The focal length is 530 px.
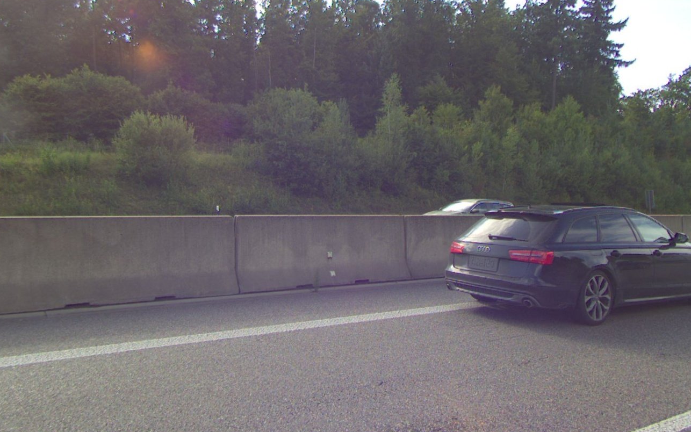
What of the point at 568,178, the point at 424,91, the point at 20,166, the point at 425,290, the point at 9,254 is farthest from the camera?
the point at 424,91

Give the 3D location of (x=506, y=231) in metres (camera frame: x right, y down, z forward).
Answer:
(2.06, 0.19, 7.09)

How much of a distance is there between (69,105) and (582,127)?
50.8m

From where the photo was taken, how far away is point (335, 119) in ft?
119

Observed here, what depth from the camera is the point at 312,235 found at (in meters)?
9.05

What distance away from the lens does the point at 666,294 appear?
806cm

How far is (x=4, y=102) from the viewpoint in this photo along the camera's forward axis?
3269 centimetres

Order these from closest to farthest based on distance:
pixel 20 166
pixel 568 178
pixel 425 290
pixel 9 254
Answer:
pixel 9 254
pixel 425 290
pixel 20 166
pixel 568 178

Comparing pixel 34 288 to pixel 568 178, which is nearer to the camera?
pixel 34 288

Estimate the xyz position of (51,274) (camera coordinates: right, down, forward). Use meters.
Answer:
(-3.88, 0.75, 6.64)

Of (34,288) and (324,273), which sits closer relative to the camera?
(34,288)

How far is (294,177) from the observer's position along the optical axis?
3404cm

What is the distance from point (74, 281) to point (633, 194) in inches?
2348

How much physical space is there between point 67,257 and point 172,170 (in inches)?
909

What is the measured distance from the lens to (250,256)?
830 centimetres

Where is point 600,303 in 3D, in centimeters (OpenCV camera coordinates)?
(326, 108, 724)

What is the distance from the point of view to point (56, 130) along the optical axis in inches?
1355

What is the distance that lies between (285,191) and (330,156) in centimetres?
481

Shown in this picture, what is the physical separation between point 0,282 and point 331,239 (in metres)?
5.10

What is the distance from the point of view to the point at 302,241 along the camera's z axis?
8.91 m

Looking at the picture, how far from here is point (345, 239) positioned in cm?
949

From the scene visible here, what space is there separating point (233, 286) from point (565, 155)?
4879cm

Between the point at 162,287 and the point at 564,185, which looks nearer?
the point at 162,287
